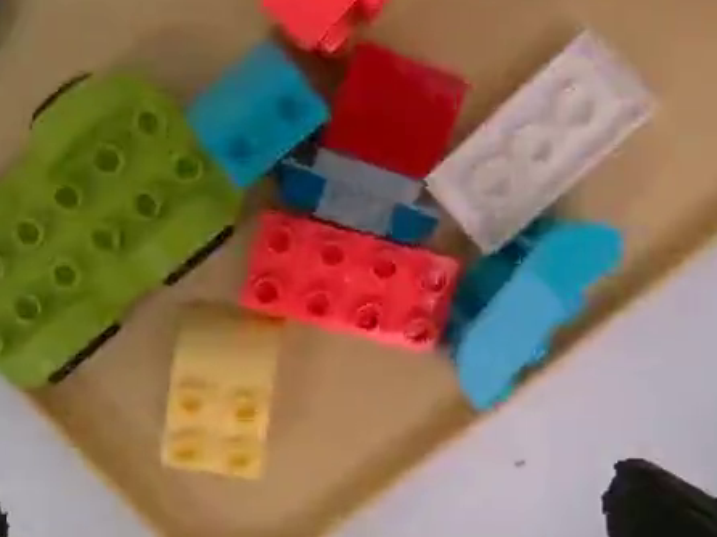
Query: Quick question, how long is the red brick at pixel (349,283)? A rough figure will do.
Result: 6 centimeters
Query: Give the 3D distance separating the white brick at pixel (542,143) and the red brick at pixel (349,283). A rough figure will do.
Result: 7 centimeters
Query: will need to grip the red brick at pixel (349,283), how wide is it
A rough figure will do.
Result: 3 centimeters
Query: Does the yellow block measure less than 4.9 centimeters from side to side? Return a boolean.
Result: true
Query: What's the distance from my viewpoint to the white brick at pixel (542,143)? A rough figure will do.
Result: 19 centimeters
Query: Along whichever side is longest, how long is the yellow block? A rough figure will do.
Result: 5 centimeters
